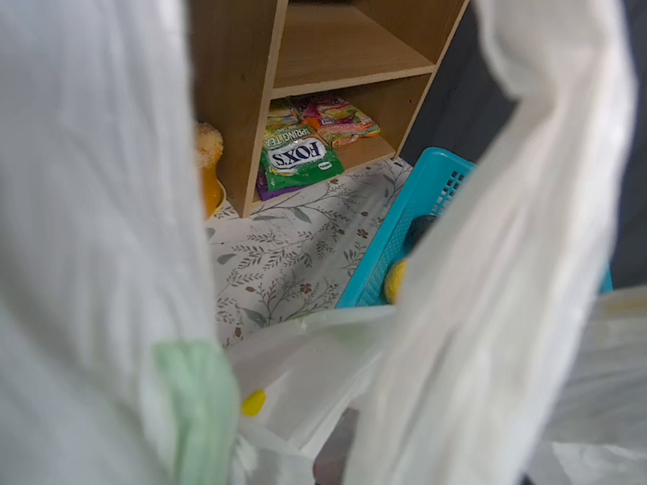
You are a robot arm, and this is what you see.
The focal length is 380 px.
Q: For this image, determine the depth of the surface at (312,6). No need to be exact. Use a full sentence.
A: From where the picture was taken, the surface at (312,6) is about 22 inches away.
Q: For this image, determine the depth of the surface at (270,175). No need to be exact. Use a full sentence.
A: From where the picture was taken, the surface at (270,175) is about 19 inches away.
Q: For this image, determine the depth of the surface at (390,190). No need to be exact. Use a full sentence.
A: From where the picture was taken, the surface at (390,190) is about 24 inches away.
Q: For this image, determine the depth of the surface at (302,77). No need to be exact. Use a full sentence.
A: From where the picture was taken, the surface at (302,77) is about 16 inches away.
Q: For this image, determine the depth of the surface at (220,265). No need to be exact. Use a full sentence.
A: From where the picture was taken, the surface at (220,265) is about 18 inches away.
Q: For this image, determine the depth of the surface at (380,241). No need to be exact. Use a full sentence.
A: From where the picture was taken, the surface at (380,241) is about 15 inches away.
